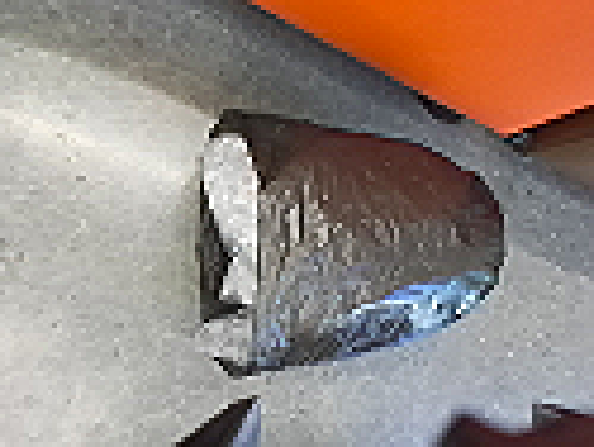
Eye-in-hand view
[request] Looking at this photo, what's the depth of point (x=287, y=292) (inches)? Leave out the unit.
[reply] 13.7
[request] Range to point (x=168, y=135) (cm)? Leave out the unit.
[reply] 56.3
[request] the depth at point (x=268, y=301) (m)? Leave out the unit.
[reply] 0.347
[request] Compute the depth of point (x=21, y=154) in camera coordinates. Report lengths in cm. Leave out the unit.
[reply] 50.5
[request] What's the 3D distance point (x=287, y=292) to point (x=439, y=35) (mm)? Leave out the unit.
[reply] 335
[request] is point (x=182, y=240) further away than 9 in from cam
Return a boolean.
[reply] True
